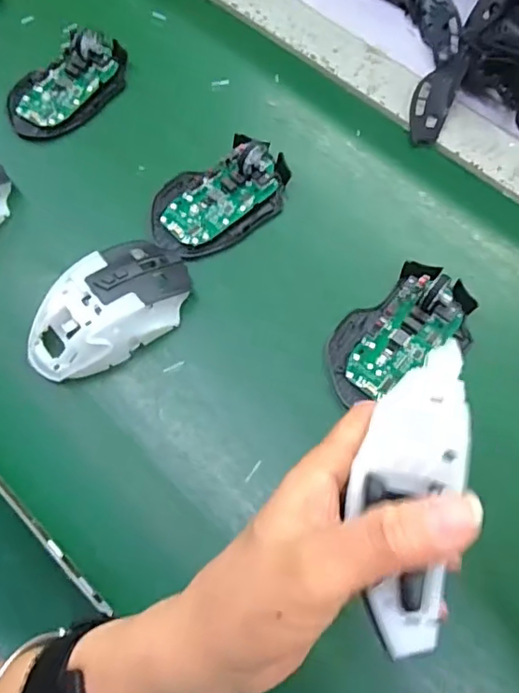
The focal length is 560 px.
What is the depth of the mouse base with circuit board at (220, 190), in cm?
42.5
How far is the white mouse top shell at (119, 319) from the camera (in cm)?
37.5
